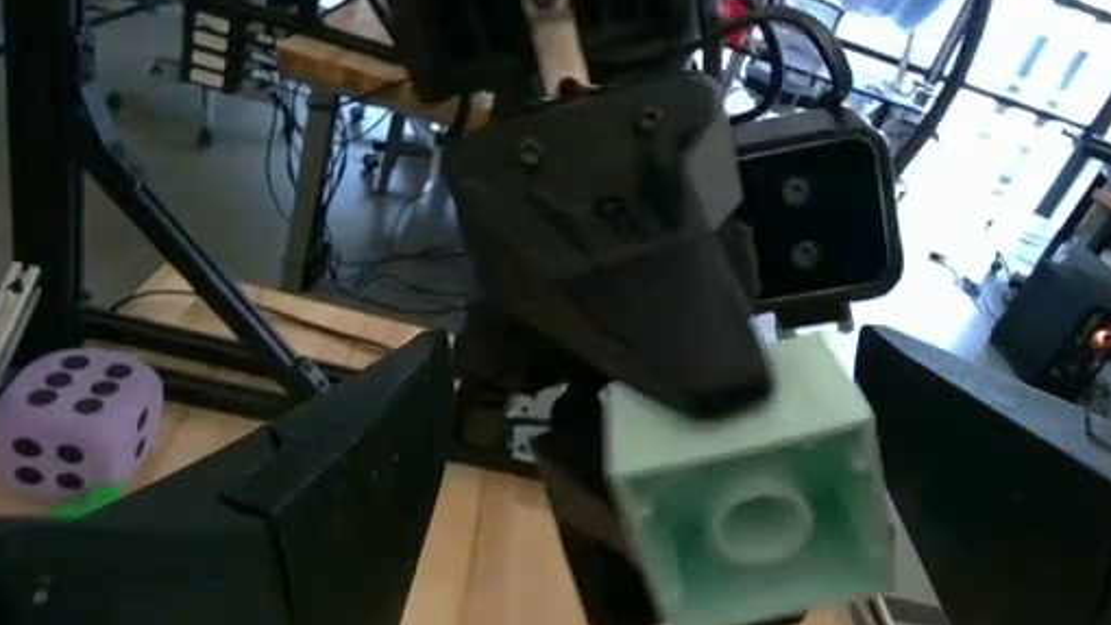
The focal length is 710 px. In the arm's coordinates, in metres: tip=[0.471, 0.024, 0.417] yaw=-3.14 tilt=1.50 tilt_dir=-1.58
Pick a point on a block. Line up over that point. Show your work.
Block: at (752, 482)
Where the gripper would land: (672, 369)
Gap right in the picture ≈ 0.006 m
Gap up in the picture ≈ -0.027 m
Picture right, in the arm's axes = (cos(yaw), sin(yaw)) = (cos(-3.14), sin(-3.14)) = (-1.000, -0.002)
Picture up, in the arm's axes = (-sin(yaw), cos(yaw)) = (0.002, -1.000)
Move = gap right * picture right + gap up * picture up = 0.006 * (-1.000, -0.002) + (-0.027) * (0.002, -1.000) = (-0.006, 0.027) m
New position = tip + move = (0.471, 0.024) + (-0.006, 0.027) = (0.465, 0.051) m
Distance to move = sqrt((-0.006)^2 + 0.027^2) = 0.028 m
Lined up before moving (within 0.02 m)? 0.028 >= 0.02, so no
